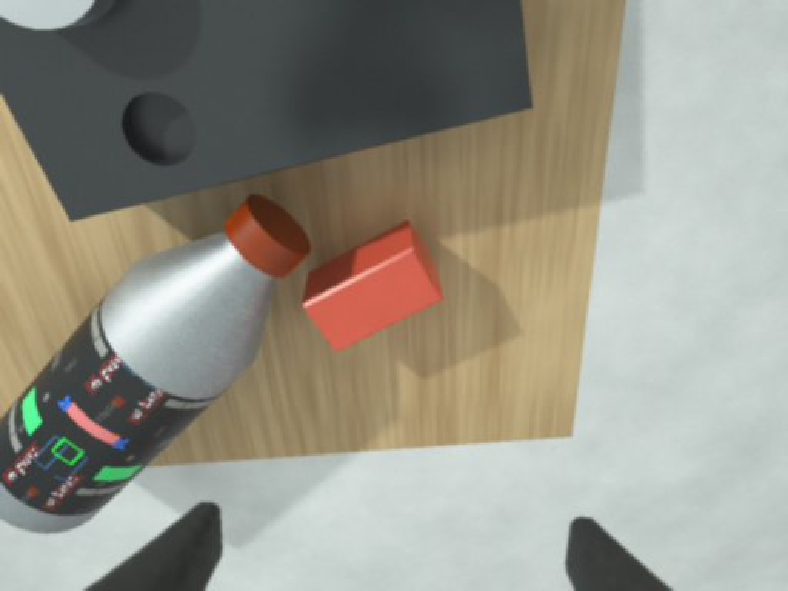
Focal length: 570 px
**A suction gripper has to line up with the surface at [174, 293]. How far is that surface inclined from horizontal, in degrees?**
43 deg.

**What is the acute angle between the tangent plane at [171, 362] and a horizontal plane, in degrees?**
2 deg.

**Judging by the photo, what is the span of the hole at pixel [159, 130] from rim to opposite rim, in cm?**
2.3 cm.

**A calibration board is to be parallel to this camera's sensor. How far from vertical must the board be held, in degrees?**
61 deg.

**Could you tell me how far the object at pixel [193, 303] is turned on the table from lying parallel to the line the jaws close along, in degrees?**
47 deg.

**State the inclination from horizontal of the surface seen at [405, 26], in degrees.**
0 deg.

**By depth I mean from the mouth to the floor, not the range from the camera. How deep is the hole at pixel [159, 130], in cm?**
0.8 cm.

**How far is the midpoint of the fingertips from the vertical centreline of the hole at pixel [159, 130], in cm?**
8.0 cm.

